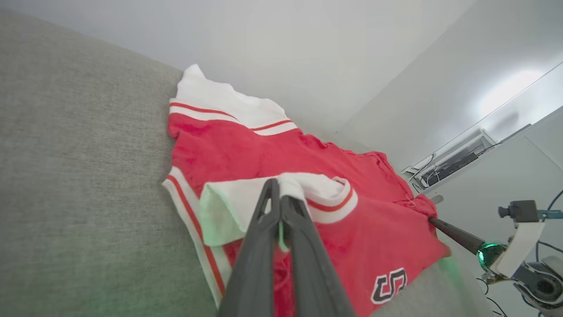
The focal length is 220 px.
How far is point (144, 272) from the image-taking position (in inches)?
4.70

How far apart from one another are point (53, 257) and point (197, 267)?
0.073 metres

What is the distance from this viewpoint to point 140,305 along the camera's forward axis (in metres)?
0.109

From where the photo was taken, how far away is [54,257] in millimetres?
101

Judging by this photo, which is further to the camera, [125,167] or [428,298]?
[428,298]

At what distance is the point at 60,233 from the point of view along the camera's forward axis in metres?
0.109

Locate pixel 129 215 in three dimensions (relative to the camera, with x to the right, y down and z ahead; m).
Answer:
(-0.096, 0.040, 0.135)

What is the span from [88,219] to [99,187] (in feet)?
0.076

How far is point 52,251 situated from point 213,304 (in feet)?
0.296

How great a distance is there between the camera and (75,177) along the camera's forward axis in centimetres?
13.2

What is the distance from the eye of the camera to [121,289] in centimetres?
10.9

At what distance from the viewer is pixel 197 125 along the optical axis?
20.8 centimetres

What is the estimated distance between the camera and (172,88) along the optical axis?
0.255 metres

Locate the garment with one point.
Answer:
(264, 145)

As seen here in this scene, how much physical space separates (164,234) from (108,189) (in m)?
0.047

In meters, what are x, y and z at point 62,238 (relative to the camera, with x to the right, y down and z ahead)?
(-0.115, 0.046, 0.108)

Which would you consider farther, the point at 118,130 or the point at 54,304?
the point at 118,130

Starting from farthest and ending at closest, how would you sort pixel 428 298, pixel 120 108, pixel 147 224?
pixel 428 298 → pixel 120 108 → pixel 147 224
